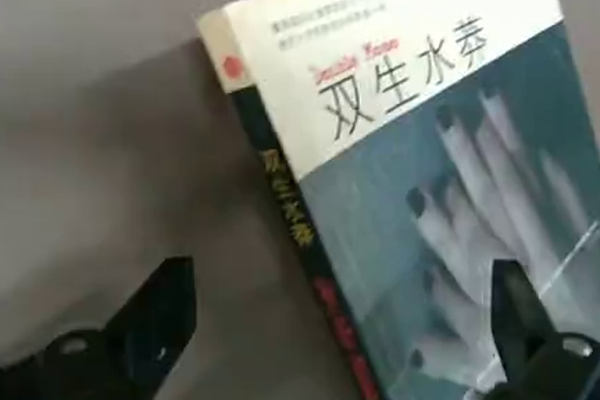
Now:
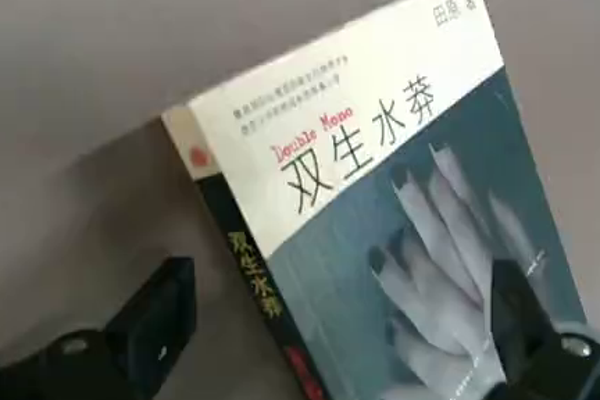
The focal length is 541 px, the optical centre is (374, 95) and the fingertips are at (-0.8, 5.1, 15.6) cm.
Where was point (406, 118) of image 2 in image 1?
[455, 59]
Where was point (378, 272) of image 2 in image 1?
[418, 216]
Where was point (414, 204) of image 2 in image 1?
[460, 151]
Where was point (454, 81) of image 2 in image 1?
[509, 28]
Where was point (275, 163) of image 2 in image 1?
[313, 84]
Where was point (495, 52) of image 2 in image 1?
[553, 2]
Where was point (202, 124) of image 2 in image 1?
[237, 32]
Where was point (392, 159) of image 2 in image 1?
[438, 99]
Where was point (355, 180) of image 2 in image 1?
[397, 115]
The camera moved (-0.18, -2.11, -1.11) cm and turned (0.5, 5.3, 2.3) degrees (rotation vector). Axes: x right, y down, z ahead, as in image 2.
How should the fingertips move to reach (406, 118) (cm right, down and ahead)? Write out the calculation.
In image 1: (455, 59)
Lens distortion: small
With the camera's turn undone = (455, 59) rotated by (-0.5, -5.3, -2.3) degrees = (403, 62)
Parallax in y = 62 − 118 = -56 px
Pixels from centre = 62 − 95 = -33 px
Depth = (focal length × move down − pixels from centre × move ahead) / parallax = (541 × (-2.11) − (-33) × (-1.11)) / (-56) = (-1141.51 − 36.63) / (-56) = -1178.14 / (-56) = 21.0 cm
Right of the camera = (x − centre x) × depth / focal length = (406 − 374) × 21.0 / 541 = 1.2 cm
Down from the camera = (y − centre y) × depth / focal length = (118 − 95) × 21.0 / 541 = 0.9 cm
Offset = (right, down, depth) − fingertips = (1.2, 0.9, 21.0) − (-0.8, 5.1, 15.6) = (2.0, -4.2, 5.4) cm
Between the fingers? no
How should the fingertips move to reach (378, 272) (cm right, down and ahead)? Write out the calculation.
In image 1: (418, 216)
Lens distortion: small
With the camera's turn undone = (418, 216) rotated by (-0.5, -5.3, -2.3) degrees = (373, 220)
Parallax in y = 220 − 272 = -52 px
Pixels from centre = 220 − 95 = 125 px
Depth = (focal length × move down − pixels from centre × move ahead) / parallax = (541 × (-2.11) − 125 × (-1.11)) / (-52) = (-1141.51 − (-138.75)) / (-52) = -1002.76 / (-52) = 19.3 cm
Right of the camera = (x − centre x) × depth / focal length = (378 − 374) × 19.3 / 541 = 0.1 cm
Down from the camera = (y − centre y) × depth / focal length = (272 − 95) × 19.3 / 541 = 6.3 cm
Offset = (right, down, depth) − fingertips = (0.1, 6.3, 19.3) − (-0.8, 5.1, 15.6) = (0.9, 1.2, 3.7) cm
Between the fingers? no
